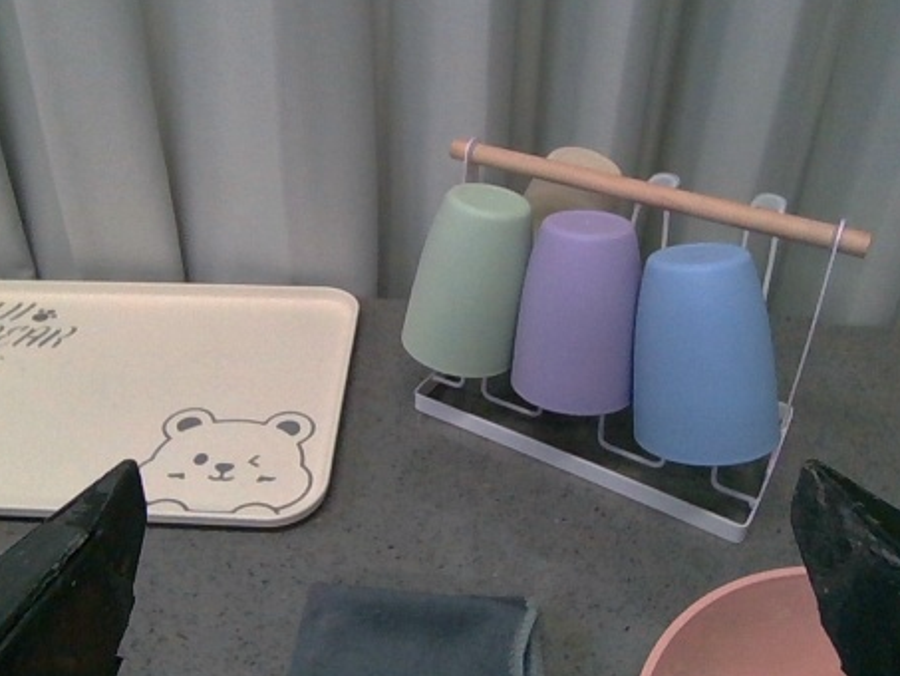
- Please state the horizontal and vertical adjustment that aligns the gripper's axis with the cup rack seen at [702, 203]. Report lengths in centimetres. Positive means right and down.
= [16.9, 10.5]
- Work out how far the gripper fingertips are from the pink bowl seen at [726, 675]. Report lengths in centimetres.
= 27.8
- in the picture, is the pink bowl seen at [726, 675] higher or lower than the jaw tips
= lower
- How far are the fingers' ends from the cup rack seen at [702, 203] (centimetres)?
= 39.5
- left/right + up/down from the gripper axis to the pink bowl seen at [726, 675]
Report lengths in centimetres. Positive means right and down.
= [12.6, 21.5]
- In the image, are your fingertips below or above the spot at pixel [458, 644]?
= above
